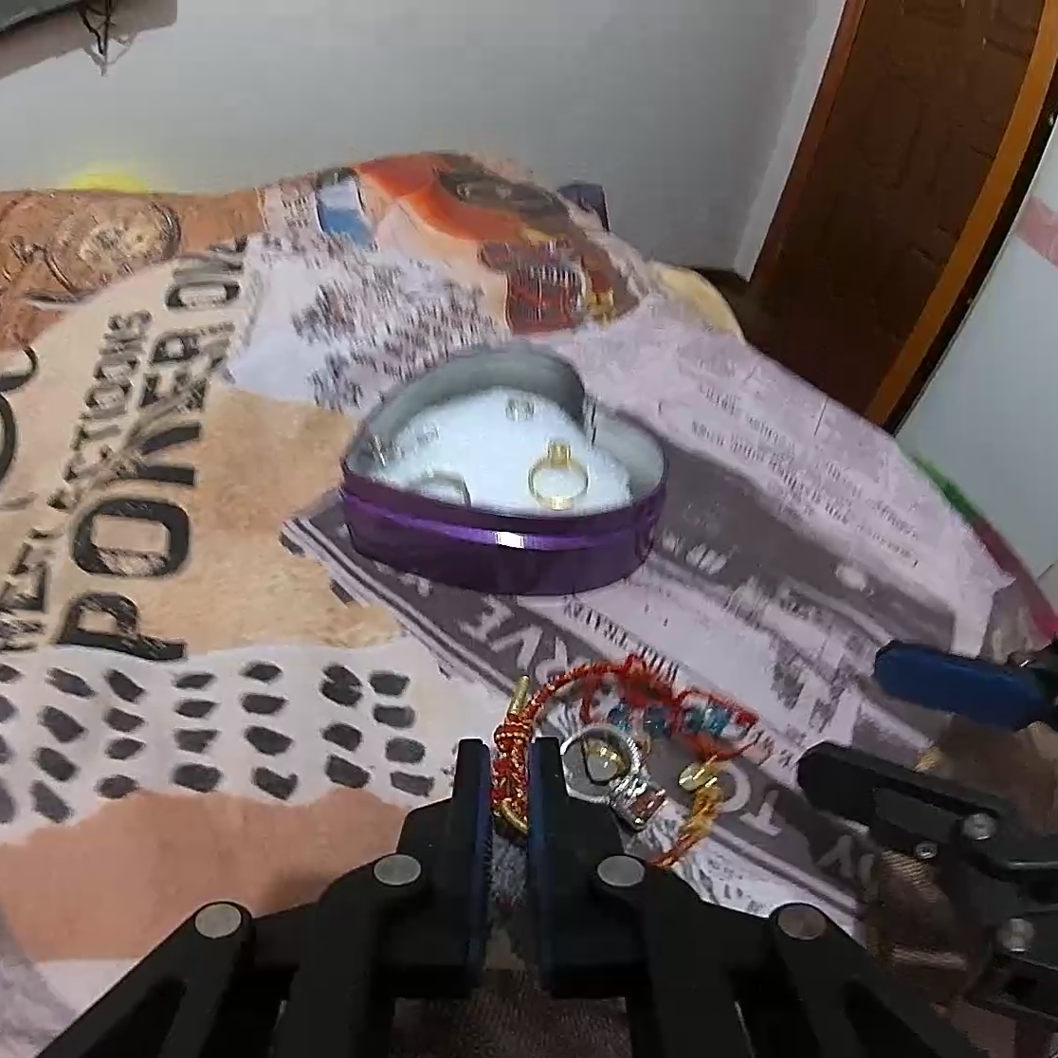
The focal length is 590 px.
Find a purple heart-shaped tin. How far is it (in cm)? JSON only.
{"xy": [502, 551], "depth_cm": 16.5}
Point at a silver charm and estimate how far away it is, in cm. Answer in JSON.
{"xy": [611, 774], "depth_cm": 14.4}
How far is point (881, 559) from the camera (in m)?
0.203
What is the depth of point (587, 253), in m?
0.432
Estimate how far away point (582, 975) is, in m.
0.066
